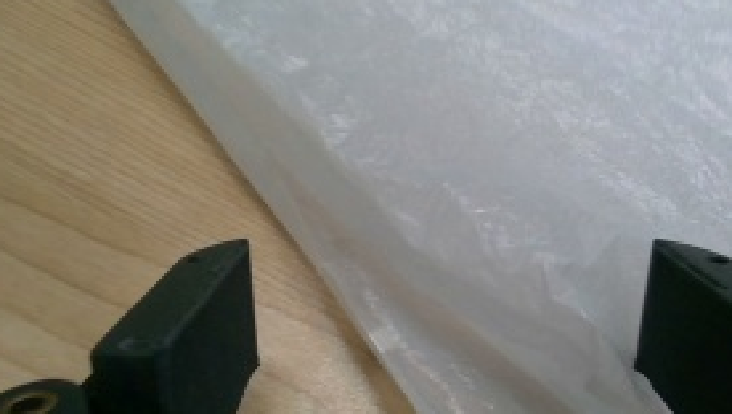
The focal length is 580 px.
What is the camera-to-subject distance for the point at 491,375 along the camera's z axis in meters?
0.115

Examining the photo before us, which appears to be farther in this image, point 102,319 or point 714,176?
point 714,176

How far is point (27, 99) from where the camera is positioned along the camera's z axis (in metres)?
0.157

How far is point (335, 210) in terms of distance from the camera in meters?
0.137

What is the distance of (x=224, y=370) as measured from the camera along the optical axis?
0.080 m

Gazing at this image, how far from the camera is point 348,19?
0.584 ft

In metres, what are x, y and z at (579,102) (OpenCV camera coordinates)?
(0.061, -0.030, 0.164)

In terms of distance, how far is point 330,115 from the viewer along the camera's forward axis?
15.3 cm

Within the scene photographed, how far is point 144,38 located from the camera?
17.1 centimetres

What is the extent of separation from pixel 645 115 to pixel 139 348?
5.79 inches

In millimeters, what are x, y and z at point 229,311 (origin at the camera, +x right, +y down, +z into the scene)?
(-20, 15, 84)

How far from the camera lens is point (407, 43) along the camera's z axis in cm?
17.4

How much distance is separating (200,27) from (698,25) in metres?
0.156

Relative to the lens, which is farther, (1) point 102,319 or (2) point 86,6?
(2) point 86,6

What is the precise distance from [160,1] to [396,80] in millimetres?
75

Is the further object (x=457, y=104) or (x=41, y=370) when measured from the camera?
(x=457, y=104)

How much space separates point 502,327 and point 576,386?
0.020 m

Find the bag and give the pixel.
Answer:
(576, 176)
